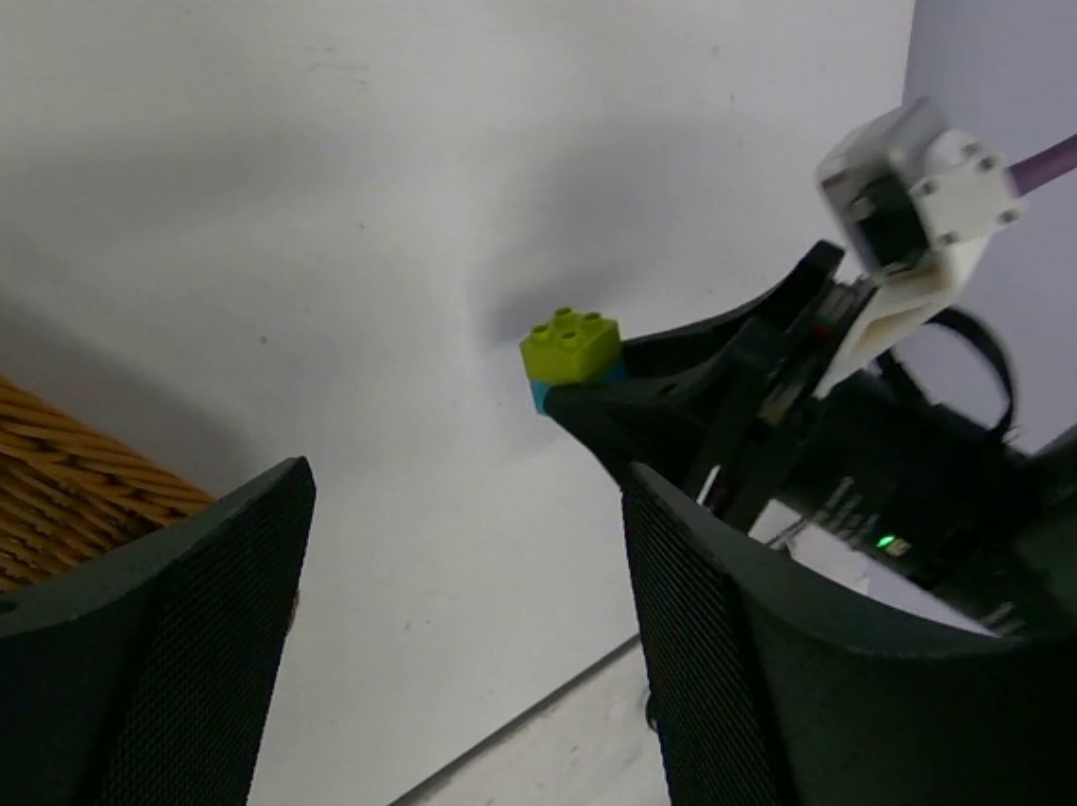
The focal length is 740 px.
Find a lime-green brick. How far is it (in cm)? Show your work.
Pixel: (574, 349)
Edge pixels: (521, 349), (619, 343)
Span in the image = sqrt((619 - 521)**2 + (349 - 343)**2) = 98 px
Physical span ~ 4.3 cm
Depth = focal length * physical span / span in the image = 740 * 4.3 / 98 = 32.5 cm
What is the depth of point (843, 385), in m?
0.244
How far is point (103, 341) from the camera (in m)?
0.262
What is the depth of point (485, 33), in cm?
33.8
